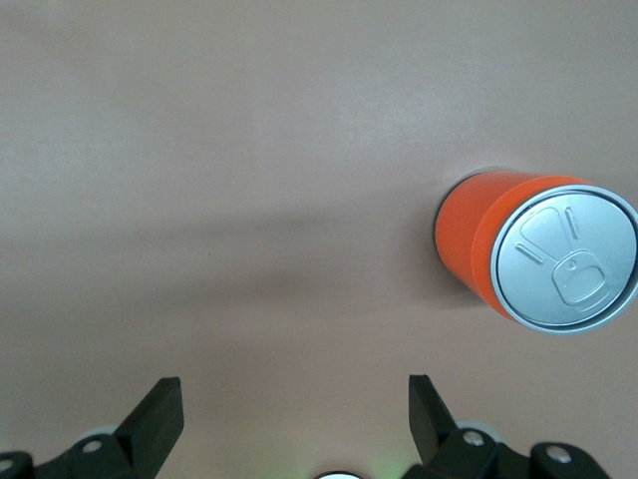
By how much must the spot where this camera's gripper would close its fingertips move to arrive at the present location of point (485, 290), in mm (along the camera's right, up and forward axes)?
(197, 3, 271)

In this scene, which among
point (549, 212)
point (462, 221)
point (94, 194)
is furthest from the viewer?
point (94, 194)

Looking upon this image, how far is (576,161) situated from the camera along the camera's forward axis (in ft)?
1.881

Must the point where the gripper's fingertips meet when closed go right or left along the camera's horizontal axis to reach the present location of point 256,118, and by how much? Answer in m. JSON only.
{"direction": "left", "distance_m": 0.087}

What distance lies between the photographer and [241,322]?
64.8cm

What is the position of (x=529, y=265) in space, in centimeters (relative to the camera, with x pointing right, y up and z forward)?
(22.0, -2.6, 40.6)

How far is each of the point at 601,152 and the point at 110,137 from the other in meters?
0.747

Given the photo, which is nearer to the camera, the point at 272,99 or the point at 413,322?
the point at 272,99

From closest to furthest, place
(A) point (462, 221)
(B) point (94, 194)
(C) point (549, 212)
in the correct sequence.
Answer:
1. (C) point (549, 212)
2. (A) point (462, 221)
3. (B) point (94, 194)

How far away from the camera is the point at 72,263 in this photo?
25.14 inches

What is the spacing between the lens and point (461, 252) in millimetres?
482

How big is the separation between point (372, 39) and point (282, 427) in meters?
0.652

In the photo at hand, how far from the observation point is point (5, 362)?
0.679 m

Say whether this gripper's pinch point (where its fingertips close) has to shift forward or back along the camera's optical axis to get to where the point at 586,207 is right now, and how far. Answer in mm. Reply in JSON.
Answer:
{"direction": "forward", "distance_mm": 226}

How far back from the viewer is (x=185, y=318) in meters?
0.651

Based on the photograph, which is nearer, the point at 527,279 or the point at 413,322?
the point at 527,279

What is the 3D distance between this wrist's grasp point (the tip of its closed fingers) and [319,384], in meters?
0.535

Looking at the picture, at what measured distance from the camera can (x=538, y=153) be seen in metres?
0.574

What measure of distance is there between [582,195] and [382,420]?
48.8cm

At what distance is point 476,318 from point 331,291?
0.241 metres

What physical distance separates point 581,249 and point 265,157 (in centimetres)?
42.9

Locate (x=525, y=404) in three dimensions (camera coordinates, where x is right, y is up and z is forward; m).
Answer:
(0.351, -0.281, 0.656)

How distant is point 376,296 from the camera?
629 millimetres

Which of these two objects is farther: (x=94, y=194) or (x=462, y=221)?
(x=94, y=194)

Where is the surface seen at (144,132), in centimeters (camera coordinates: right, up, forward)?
(-27.4, 16.8, 59.2)

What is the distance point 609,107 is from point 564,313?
34.4 centimetres

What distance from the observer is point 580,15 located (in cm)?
53.5
